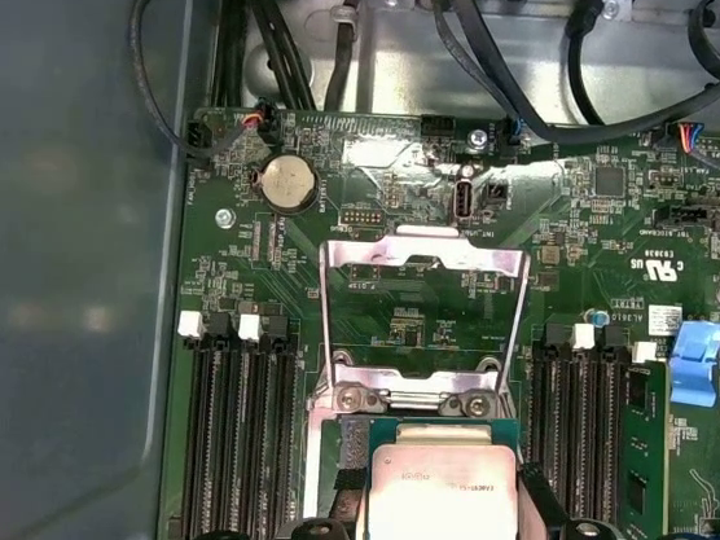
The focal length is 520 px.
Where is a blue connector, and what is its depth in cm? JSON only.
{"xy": [692, 363], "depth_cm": 18.9}
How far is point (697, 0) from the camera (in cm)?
21.5
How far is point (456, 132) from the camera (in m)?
0.20
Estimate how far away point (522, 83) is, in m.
0.22
